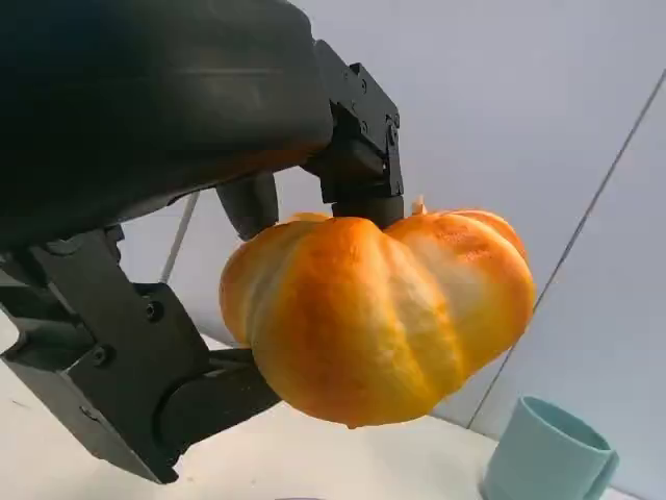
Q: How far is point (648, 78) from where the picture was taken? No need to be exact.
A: around 45cm
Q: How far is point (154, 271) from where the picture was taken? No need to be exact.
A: around 49cm
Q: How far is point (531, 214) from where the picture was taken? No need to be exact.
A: around 47cm
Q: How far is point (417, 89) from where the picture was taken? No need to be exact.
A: around 46cm
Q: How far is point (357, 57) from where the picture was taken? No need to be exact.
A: around 46cm
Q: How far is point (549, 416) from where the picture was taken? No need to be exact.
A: around 40cm
